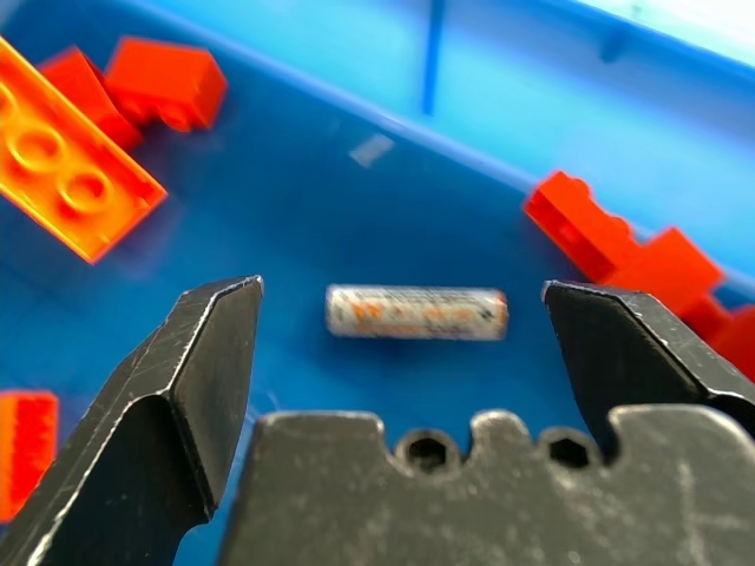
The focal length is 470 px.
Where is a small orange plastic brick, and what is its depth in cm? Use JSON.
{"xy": [66, 173], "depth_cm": 13.1}
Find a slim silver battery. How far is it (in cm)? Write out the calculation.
Position in the image: (360, 311)
Endpoints: (325, 310), (507, 315)
Size in the image = √((507 - 325)² + (315 - 310)²) = 182 px
Physical size ≈ 4.9 cm
Distance from the camera = focal length × physical size / size in the image = 470 × 4.9 / 182 = 12.7 cm
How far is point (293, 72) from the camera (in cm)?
15.6
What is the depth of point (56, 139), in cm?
13.1
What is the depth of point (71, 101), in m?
0.14
